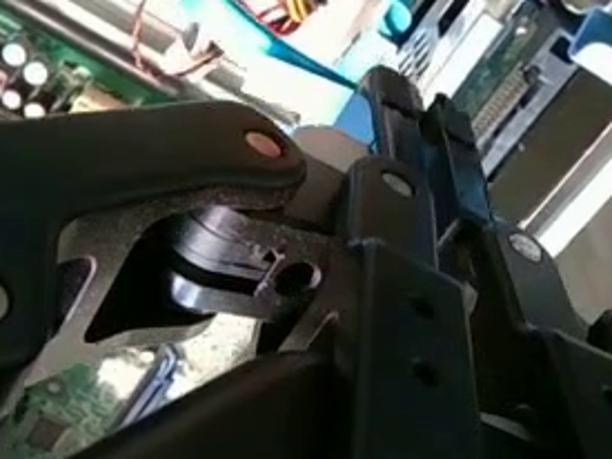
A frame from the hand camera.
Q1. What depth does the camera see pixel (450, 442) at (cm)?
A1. It's about 7.8 cm away.

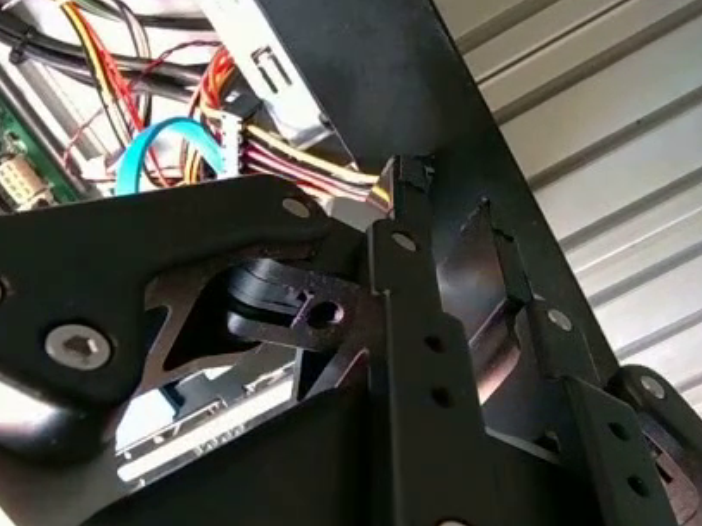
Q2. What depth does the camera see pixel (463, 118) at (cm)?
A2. It's about 16.6 cm away.

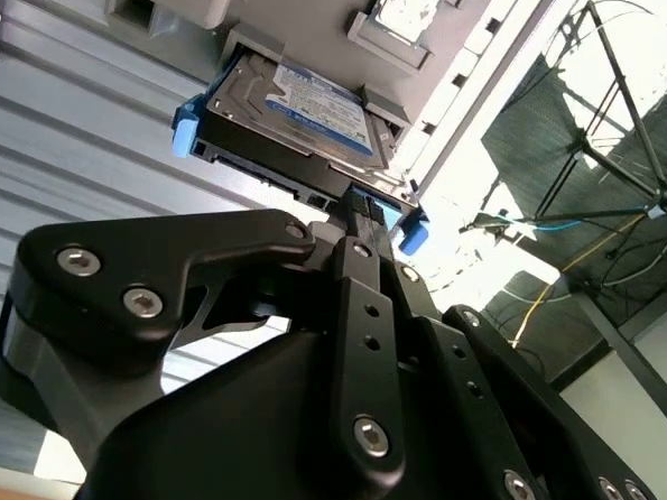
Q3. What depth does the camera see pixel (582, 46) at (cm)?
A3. It's about 108.8 cm away.

